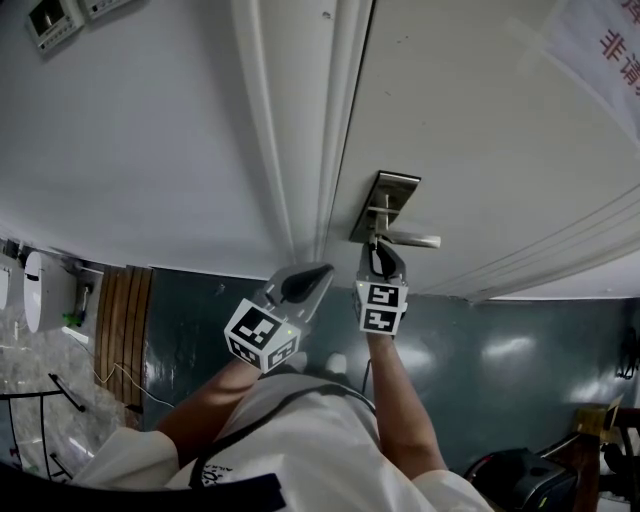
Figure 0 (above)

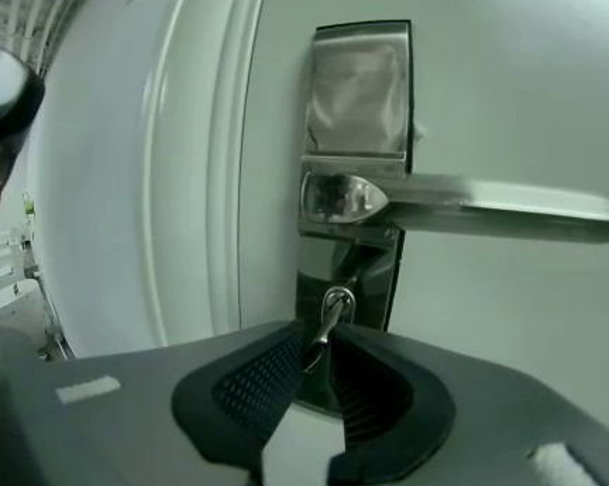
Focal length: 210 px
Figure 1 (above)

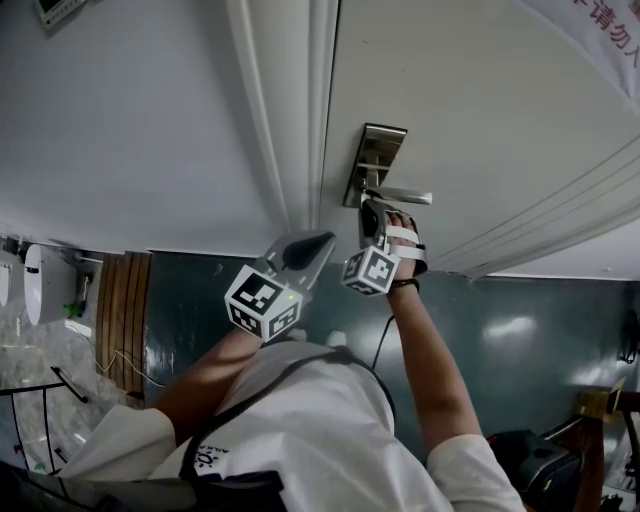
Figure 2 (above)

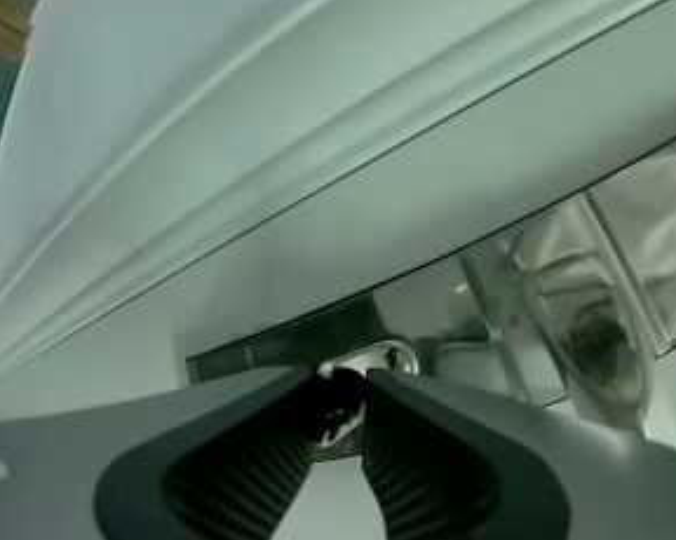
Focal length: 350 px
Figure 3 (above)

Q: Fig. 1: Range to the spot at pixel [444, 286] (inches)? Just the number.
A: 4.7
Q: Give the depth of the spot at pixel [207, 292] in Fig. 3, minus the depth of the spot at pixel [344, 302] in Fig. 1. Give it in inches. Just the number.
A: 3.1
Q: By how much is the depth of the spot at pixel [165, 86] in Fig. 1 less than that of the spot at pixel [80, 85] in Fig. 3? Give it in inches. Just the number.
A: 8.5
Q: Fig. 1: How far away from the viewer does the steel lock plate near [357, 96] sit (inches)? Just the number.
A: 4.2
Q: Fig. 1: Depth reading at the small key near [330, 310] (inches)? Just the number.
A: 5.6
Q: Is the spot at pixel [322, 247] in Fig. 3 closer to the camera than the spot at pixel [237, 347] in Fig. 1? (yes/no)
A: no
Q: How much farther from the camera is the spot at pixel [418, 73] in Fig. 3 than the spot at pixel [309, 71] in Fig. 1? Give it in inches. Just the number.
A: 1.1
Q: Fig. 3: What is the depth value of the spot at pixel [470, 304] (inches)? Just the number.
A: 5.1
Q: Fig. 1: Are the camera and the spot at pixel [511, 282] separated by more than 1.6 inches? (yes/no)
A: yes
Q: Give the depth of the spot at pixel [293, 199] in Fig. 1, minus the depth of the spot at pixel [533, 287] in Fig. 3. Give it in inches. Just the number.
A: 1.1
